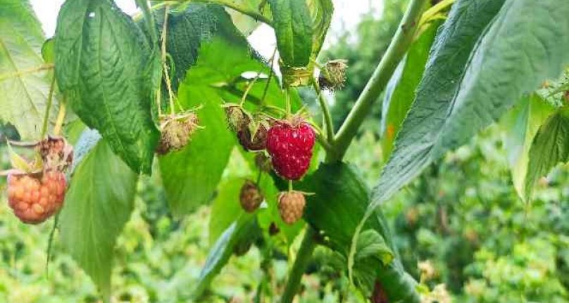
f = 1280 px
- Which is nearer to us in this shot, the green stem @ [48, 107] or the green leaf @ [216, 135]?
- The green stem
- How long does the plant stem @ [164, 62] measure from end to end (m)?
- 0.039 metres
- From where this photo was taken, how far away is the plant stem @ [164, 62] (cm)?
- 45.8 centimetres
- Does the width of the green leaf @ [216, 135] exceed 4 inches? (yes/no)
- No
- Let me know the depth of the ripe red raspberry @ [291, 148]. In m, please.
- 0.495 metres
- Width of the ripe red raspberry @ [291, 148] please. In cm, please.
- 1.7 centimetres
